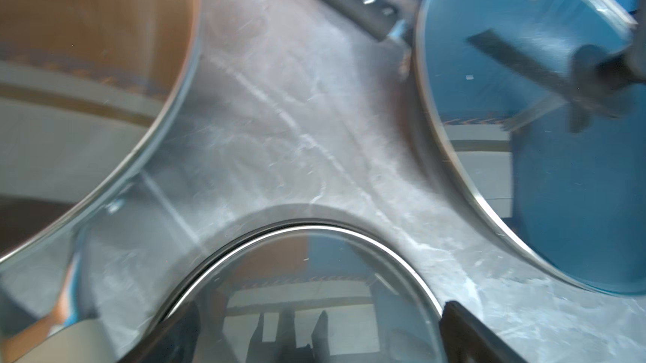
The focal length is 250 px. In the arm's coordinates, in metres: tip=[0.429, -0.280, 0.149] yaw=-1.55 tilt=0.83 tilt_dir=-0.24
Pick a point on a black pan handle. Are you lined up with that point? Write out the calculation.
Black pan handle: at (359, 4)
Going straight down, the gripper lands at: (283, 288)
Offset right in the picture ≈ 0.037 m
Offset up in the picture ≈ 0.193 m
Picture right, in the arm's axes = (cos(yaw), sin(yaw)) = (cos(-1.55), sin(-1.55)) = (0.021, -1.000)
Picture up, in the arm's axes = (-sin(yaw), cos(yaw)) = (1.000, 0.021)
Move = offset right × picture right + offset up × picture up = 0.037 × (0.021, -1.000) + 0.193 × (1.000, 0.021) = (0.194, -0.033) m
New position = tip + move = (0.429, -0.280) + (0.194, -0.033) = (0.623, -0.313) m
Distance to move = √(0.194² + (-0.033)²) = 0.197 m
Lined up (within 0.02 m)? 0.197 ≥ 0.02, so no
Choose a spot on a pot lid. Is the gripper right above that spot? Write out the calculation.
Pot lid: at (321, 314)
Going straight down, the gripper lands at: (283, 288)
Offset right in the picture ≈ 0.033 m
Offset up in the picture ≈ -0.019 m
Picture right, in the arm's axes = (cos(yaw), sin(yaw)) = (cos(-1.55), sin(-1.55)) = (0.021, -1.000)
Picture up, in the arm's axes = (-sin(yaw), cos(yaw)) = (1.000, 0.021)
Move = offset right × picture right + offset up × picture up = 0.033 × (0.021, -1.000) + (-0.019) × (1.000, 0.021) = (-0.018, -0.033) m
New position = tip + move = (0.429, -0.280) + (-0.018, -0.033) = (0.411, -0.313) m
Distance to move = √((-0.018)² + (-0.033)²) = 0.038 m
Lined up (within 0.02 m)? 0.038 ≥ 0.02, so no
